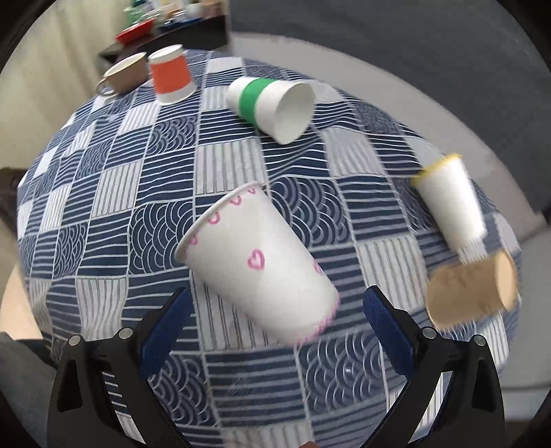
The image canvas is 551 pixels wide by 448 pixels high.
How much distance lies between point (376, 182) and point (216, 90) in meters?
0.28

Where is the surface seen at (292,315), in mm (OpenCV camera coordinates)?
(10, 49, 111)

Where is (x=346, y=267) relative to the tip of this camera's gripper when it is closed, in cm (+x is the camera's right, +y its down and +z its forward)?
(6.3, -0.2, 5.0)

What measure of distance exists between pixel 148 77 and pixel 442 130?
72.5 cm

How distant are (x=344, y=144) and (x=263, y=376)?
26.3 cm

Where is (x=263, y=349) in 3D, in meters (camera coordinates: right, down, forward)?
(-0.009, 0.096, 0.149)

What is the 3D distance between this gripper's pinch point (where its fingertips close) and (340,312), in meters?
0.07

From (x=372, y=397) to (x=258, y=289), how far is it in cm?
15.3

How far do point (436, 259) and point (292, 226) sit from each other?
0.17 m

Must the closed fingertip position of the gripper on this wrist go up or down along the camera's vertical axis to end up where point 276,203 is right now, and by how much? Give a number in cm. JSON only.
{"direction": "up", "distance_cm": 6.1}

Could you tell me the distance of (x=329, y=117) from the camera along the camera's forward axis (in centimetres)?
26.1

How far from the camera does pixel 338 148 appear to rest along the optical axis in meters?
0.24

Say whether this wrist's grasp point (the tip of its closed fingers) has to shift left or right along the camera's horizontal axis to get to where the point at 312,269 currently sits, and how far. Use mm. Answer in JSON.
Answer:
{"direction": "right", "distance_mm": 22}

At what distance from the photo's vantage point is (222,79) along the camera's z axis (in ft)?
1.00

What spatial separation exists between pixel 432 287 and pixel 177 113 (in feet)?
1.30

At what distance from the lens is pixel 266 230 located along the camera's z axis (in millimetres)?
116

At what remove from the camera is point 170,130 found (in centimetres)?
24.5

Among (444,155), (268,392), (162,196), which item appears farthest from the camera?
(444,155)

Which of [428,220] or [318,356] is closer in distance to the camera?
[318,356]

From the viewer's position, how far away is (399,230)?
7.74 inches

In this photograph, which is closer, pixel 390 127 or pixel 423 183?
pixel 423 183

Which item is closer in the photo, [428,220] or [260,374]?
[260,374]

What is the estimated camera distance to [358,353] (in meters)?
0.15

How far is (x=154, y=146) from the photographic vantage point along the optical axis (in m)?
0.23

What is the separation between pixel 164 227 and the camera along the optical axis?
0.19m

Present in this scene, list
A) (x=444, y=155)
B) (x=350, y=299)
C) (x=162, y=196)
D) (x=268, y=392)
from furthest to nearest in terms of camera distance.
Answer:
(x=444, y=155) → (x=162, y=196) → (x=350, y=299) → (x=268, y=392)

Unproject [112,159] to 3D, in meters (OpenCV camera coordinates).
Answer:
(-0.234, -0.100, 0.225)
